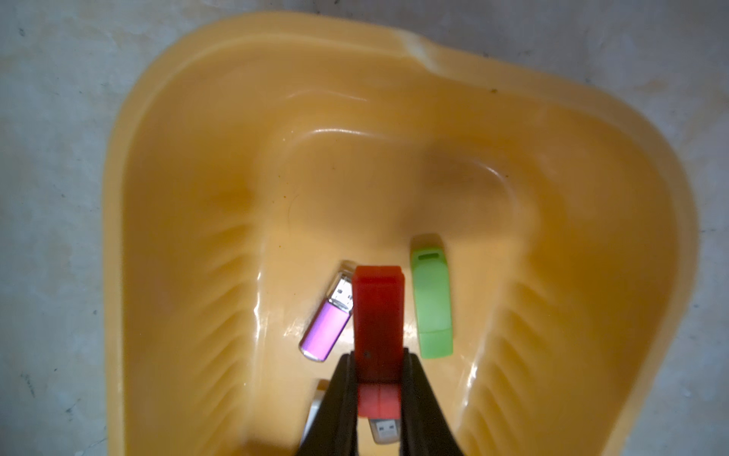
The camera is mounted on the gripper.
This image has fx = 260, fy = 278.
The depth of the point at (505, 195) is 13.0 cm.
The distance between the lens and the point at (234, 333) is 13.9 cm.
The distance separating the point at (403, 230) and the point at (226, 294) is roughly 9.4 cm.
